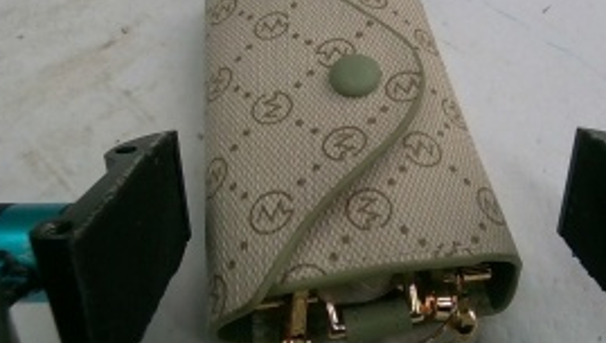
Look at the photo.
Q1. Let me check the distance from the green snap at (354, 80) to the surface at (287, 73). (in cm)
A1. 1.5 cm

Q2. From where this photo was taken, how far away is the beige patterned key pouch at (354, 165) in cm?
A2. 8.7 cm

Q3. Give the 3D distance separating the surface at (174, 235) and the beige patterned key pouch at (354, 165). (in cm)
A3. 3.8 cm

Q4. Tell me the distance from the camera to the surface at (287, 73). (in cm)
A4. 10.2 cm

